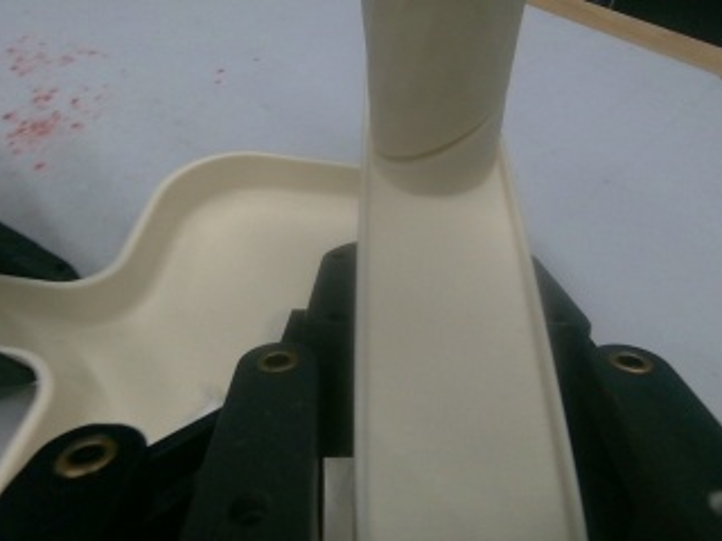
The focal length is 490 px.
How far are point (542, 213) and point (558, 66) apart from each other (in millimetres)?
141

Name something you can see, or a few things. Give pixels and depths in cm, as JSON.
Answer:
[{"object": "brush", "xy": [450, 373], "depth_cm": 7.3}]

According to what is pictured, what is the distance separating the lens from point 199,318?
170mm

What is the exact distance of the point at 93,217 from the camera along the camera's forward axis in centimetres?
20.2

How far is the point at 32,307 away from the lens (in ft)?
0.511

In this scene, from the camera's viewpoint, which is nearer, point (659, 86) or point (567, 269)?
point (567, 269)

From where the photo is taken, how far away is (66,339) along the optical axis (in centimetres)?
16.2

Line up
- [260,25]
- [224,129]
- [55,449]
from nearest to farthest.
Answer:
[55,449], [224,129], [260,25]

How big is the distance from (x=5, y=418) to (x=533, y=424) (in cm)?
15.1

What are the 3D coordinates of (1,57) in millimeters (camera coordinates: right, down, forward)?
(-204, -121, 287)

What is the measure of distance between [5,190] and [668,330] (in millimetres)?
268

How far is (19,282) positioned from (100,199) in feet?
0.228

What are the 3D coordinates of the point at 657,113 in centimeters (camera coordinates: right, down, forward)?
(16.4, -8.6, 26.1)

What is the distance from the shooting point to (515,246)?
89 mm

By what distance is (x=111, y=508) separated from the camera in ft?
0.173

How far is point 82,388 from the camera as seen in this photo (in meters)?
0.152

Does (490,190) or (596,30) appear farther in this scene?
(596,30)

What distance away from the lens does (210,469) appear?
0.054 meters
